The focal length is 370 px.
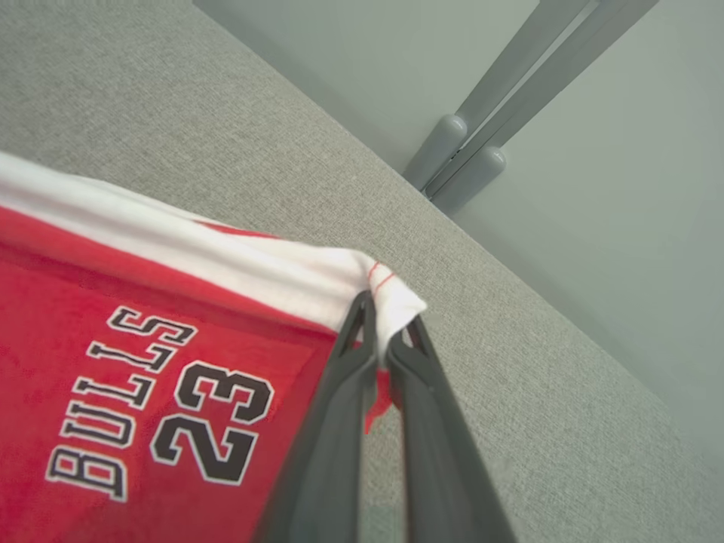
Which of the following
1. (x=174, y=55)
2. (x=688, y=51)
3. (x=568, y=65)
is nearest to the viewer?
(x=174, y=55)

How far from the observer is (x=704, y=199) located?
39.0 cm

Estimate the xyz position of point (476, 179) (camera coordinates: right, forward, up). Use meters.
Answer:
(0.157, 0.507, 0.127)

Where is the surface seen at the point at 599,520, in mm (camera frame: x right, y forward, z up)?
(144, 217, -151)

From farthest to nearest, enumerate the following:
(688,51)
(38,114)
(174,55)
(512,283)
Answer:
(688,51) > (512,283) > (174,55) > (38,114)

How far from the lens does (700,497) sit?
0.267 metres

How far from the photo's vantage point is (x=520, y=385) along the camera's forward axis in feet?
0.750

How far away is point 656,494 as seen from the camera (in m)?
0.245

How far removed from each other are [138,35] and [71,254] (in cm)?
14.7

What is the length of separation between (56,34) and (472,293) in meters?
0.277

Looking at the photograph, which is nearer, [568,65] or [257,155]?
[257,155]

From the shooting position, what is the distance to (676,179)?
0.391 m

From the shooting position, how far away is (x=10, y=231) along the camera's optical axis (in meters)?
0.140

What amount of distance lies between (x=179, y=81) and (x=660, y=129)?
0.439 m

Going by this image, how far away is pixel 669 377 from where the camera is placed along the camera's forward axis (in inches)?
20.83

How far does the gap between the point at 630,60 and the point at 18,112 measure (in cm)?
46.5

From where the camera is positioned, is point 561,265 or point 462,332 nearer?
point 462,332

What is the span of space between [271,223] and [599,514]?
259 millimetres

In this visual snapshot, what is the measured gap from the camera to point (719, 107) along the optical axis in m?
0.326

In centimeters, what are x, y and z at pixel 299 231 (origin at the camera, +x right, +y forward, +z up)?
(-3.4, 20.3, 2.1)

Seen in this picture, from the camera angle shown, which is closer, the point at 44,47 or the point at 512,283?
the point at 44,47

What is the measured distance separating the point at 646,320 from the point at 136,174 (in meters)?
0.626

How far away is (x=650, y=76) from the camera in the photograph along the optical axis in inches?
13.31
